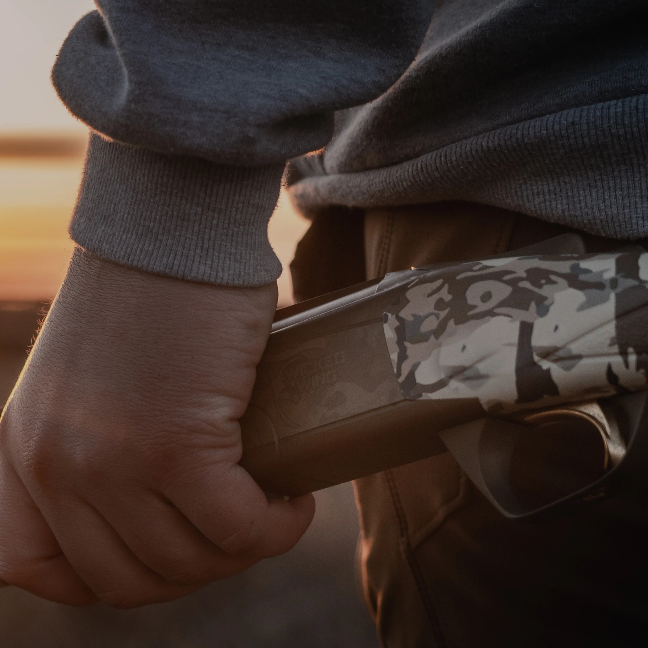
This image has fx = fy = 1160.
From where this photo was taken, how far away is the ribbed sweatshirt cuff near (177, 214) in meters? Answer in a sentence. That's 0.470 m.
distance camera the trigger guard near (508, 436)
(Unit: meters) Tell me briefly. 0.521 m, roughly.
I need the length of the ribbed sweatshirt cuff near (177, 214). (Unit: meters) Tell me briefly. around 0.080 m
